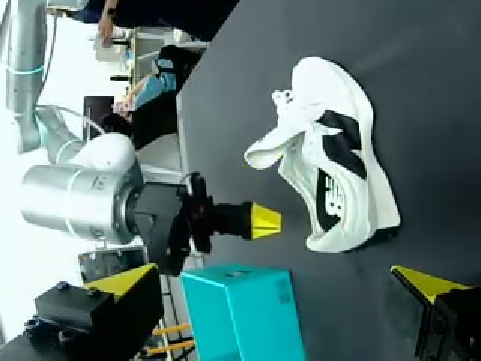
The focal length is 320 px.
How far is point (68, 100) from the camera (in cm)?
290.7
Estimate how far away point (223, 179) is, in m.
0.876
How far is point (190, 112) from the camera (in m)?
1.126
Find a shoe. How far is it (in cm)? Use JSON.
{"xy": [319, 137], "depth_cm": 39.5}
